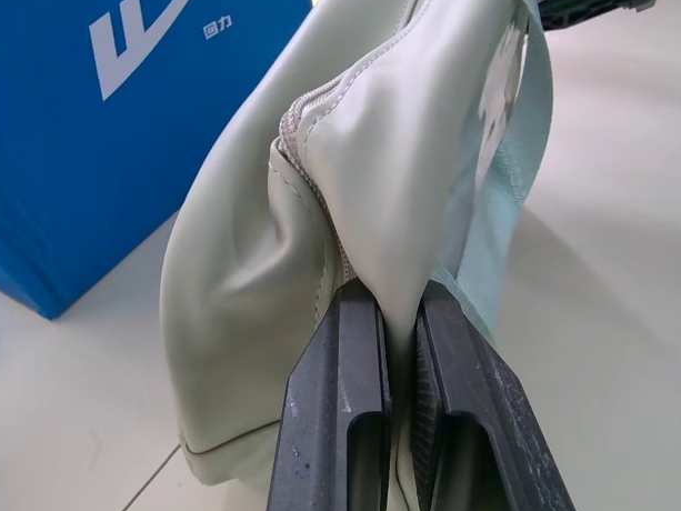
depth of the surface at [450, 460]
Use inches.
Around 2.5in.
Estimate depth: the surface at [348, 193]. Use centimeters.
Around 7.8cm.
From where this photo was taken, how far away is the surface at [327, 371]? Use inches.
Around 2.5in.
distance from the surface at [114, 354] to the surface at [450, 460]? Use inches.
Around 9.1in.
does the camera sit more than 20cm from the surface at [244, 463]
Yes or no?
No.
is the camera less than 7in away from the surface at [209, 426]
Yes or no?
Yes.
